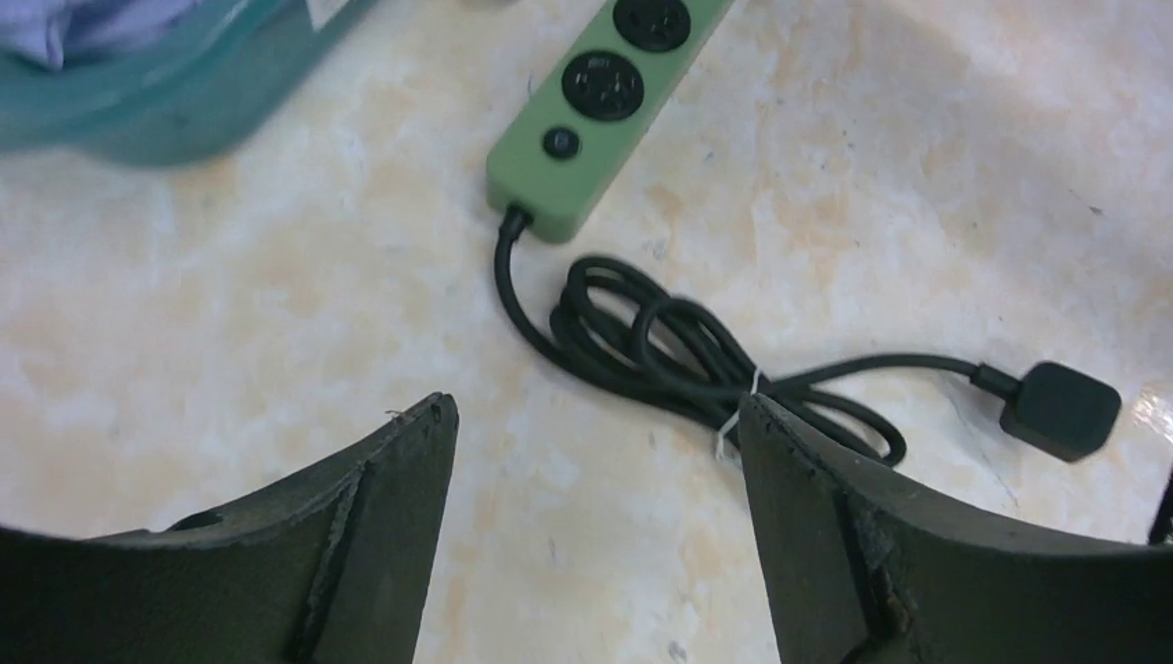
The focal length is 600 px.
In the photo, does the plug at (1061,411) lie right or left of the green power strip?
right
Would you say the plug is wider than 6 cm? True or false?
false
To reach the plug in this image, which way should the green power strip go vertically?
down
